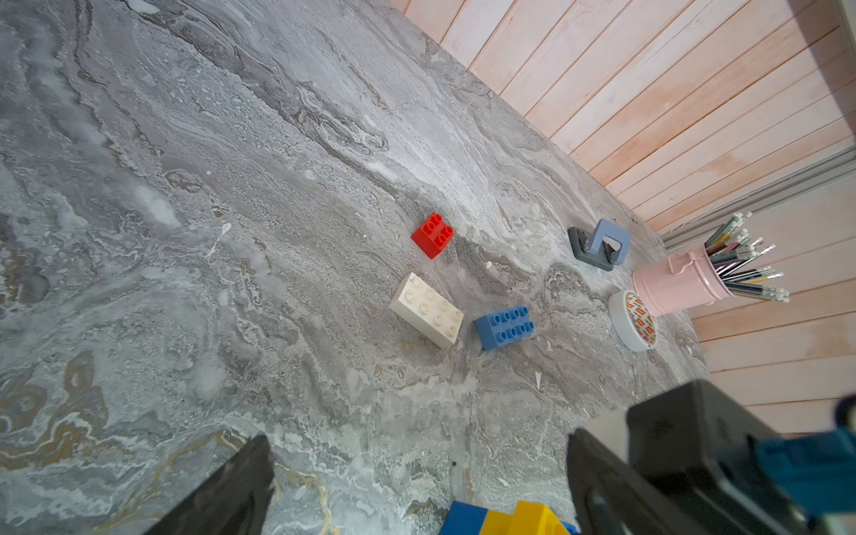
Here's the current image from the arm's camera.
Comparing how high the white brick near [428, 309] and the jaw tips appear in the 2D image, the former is higher.
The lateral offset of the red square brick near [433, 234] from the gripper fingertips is 0.5 inches to the right.
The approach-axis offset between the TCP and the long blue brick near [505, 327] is 7.4 inches.
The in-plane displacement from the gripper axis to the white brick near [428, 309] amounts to 0.3 inches to the right and 2.2 inches down.
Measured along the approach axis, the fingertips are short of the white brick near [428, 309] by 6.2 inches.
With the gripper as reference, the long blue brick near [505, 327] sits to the right.
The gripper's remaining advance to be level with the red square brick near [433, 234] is 8.8 inches.
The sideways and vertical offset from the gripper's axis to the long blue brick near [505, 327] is 3.4 inches to the right and 3.8 inches down.
